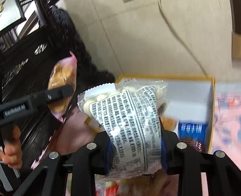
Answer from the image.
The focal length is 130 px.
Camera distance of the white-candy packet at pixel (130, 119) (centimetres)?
9.4 cm

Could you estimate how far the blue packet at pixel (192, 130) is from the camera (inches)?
12.2 in

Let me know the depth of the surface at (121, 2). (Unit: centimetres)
36.2 cm

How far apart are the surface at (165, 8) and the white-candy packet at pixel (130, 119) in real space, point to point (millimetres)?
390 mm

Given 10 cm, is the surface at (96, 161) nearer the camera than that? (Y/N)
Y

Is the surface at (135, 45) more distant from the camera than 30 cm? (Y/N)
Y

